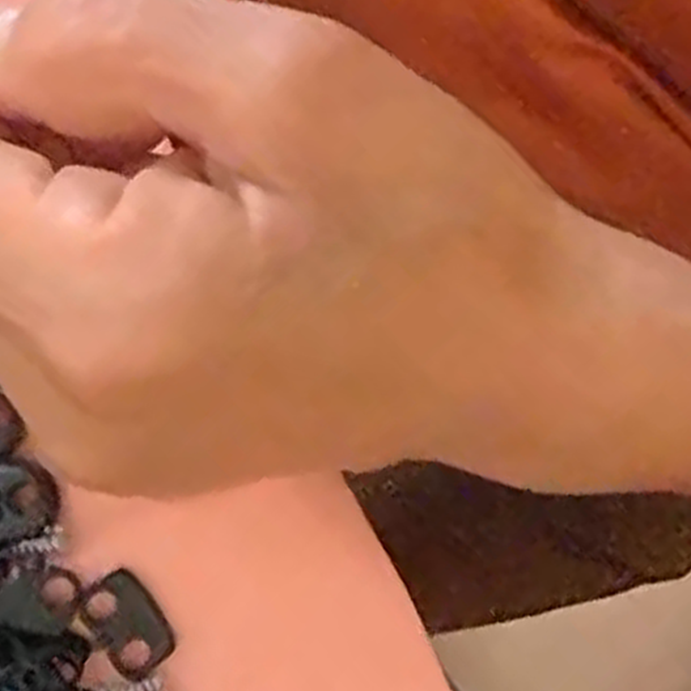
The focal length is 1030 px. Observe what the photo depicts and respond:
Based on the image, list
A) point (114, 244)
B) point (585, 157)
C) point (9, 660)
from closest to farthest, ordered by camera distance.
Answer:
point (114, 244) → point (9, 660) → point (585, 157)

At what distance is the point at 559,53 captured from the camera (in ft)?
0.927

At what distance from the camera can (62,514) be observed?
18.7 centimetres

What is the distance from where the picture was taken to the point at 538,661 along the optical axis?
23.8 centimetres

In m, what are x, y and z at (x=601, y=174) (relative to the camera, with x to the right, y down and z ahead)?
(0.068, -0.045, 0.274)

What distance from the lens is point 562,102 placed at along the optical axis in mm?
281

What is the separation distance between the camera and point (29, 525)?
0.185 metres

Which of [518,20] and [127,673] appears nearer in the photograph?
[127,673]

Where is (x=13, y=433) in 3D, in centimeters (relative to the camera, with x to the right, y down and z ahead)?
(-6.1, 1.6, 18.9)

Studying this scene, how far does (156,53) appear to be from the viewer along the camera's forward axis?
5.28 inches

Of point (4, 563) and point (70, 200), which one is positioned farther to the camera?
point (4, 563)

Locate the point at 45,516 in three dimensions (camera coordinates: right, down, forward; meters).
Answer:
(-0.055, 0.031, 0.186)

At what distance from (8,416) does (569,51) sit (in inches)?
7.13

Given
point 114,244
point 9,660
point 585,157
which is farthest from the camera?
point 585,157

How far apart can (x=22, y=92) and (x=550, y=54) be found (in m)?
0.180

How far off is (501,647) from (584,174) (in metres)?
0.123

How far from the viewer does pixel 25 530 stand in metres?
0.185

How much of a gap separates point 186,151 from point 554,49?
17.1 centimetres

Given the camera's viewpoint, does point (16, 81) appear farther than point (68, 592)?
No

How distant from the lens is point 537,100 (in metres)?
0.284

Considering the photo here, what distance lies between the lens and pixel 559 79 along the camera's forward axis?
282 millimetres

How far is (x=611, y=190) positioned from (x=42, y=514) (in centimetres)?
16.8
